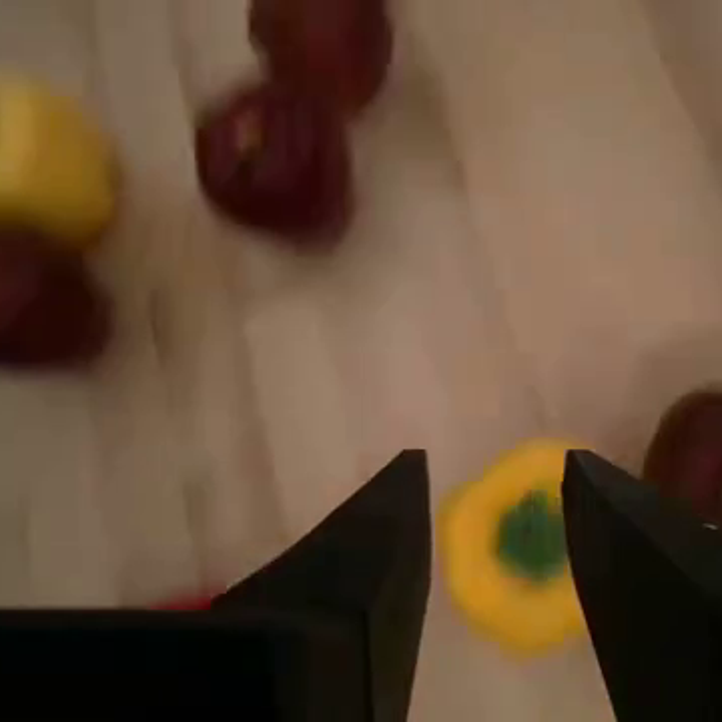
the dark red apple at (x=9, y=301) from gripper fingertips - 10.3 in
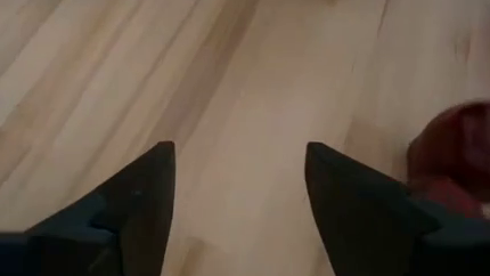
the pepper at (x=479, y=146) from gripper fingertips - 7.7 in
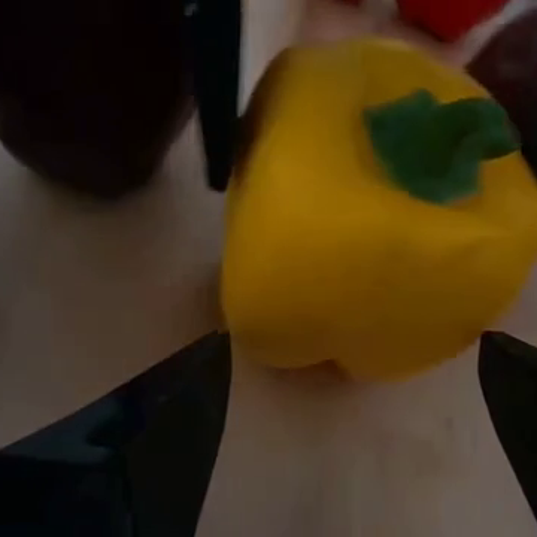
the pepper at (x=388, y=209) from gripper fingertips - 1.4 in
